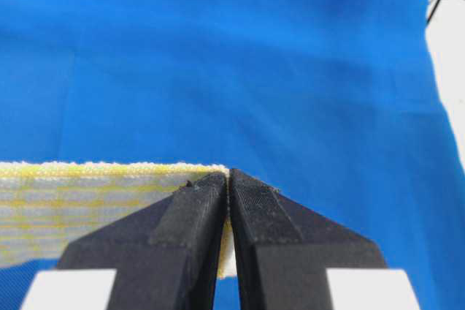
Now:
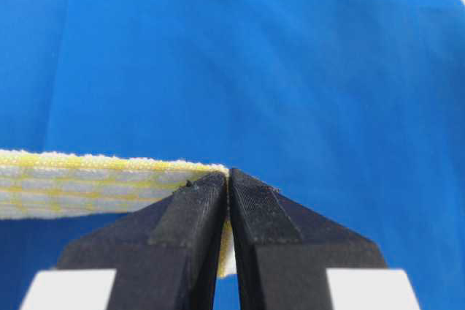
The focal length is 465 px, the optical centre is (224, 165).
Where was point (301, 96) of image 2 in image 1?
hidden
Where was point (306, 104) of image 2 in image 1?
hidden
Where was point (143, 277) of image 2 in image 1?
on the gripper
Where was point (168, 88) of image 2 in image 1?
hidden
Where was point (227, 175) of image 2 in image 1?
on the gripper
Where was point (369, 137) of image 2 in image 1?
hidden
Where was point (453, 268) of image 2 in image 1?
out of view
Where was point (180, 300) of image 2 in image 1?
on the gripper
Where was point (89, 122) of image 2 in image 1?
hidden
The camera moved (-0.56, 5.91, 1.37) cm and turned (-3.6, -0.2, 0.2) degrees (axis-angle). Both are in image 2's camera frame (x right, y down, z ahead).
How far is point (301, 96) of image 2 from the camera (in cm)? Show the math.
Same point in image 1: hidden, so can't triangulate
Estimated depth ≈ 31.9 cm
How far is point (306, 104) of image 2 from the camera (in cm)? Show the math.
Same point in image 1: hidden, so can't triangulate
Estimated depth ≈ 31.7 cm
